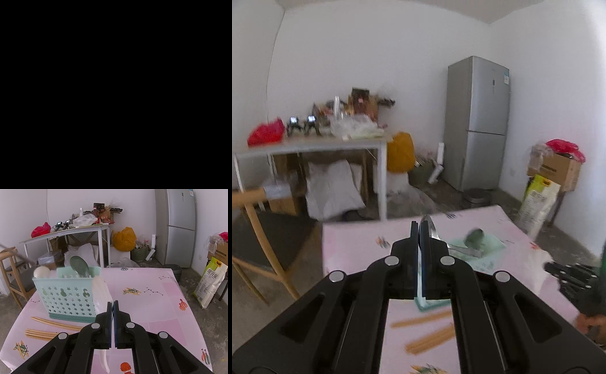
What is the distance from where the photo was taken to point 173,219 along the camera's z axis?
4.140 feet

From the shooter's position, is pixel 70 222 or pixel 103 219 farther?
pixel 103 219

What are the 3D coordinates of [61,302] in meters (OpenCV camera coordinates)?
(-0.134, 0.054, 0.245)

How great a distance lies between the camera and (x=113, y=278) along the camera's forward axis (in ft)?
1.603

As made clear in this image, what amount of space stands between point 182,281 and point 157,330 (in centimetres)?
138.2

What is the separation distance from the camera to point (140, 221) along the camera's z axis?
5.939ft

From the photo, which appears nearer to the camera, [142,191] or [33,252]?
[142,191]

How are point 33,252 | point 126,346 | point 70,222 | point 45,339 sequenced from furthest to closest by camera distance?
point 33,252, point 70,222, point 45,339, point 126,346

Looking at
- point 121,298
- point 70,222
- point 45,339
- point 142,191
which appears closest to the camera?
point 45,339

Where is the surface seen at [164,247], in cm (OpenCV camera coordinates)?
(86.3, -57.3, 161.3)

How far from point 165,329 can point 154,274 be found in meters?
0.326

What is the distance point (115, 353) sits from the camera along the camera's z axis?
7.77 inches

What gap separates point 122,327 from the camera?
7.8 centimetres

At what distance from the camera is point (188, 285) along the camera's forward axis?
1.197 metres

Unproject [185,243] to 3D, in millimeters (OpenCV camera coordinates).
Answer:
(1227, -632, 1425)

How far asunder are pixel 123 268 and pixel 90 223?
67.1 centimetres

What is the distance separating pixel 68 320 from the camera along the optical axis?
27.6 centimetres

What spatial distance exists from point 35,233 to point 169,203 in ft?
6.456

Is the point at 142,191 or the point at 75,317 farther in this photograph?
the point at 142,191

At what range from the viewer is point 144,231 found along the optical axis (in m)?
1.901

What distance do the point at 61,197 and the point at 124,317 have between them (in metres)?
2.707

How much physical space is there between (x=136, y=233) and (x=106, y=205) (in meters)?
0.813

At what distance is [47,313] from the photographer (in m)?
0.296
